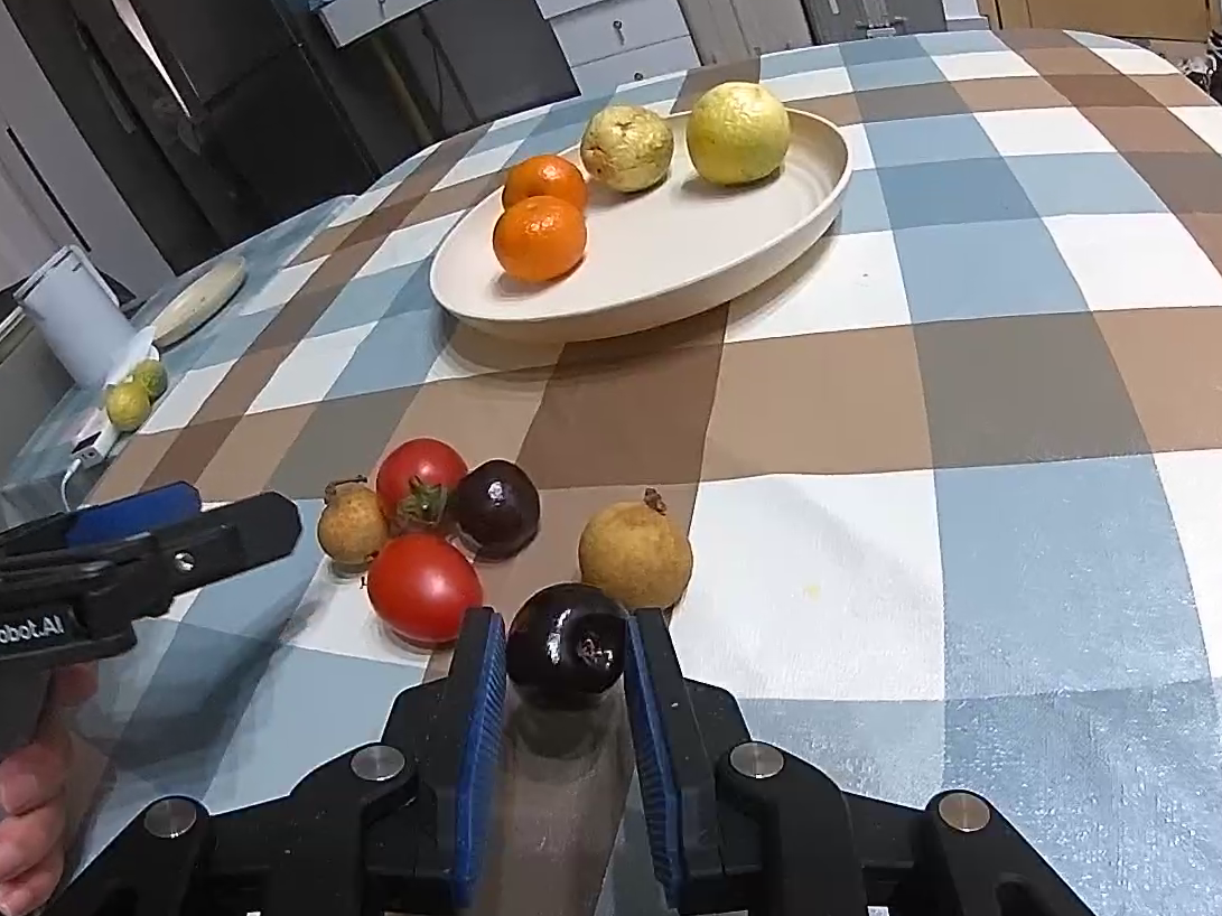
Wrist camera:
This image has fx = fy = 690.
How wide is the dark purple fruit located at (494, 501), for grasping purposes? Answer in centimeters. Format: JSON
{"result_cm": 2.4}
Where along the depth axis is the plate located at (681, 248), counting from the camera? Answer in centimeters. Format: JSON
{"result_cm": 28.2}
